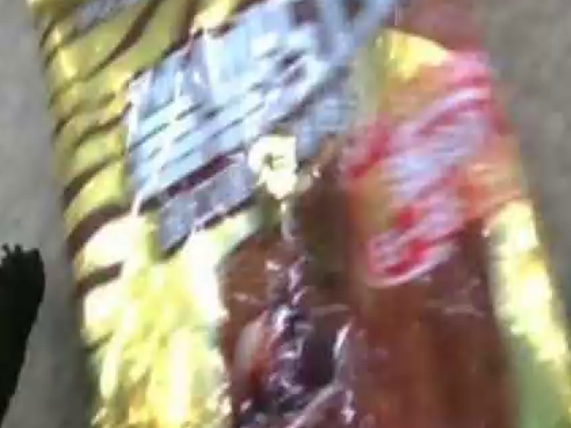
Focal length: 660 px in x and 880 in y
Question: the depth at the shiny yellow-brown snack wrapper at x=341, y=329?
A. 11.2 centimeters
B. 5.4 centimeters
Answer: A.

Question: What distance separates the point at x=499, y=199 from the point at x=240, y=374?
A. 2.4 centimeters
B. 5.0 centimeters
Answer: B.

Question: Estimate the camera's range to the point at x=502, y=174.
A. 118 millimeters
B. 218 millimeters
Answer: A.

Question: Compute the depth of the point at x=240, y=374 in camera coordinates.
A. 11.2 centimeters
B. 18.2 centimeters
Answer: A.

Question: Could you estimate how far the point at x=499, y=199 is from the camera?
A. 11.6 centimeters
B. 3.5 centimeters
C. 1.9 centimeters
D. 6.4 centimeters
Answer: A.

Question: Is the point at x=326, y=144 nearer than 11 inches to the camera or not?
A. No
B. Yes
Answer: B.

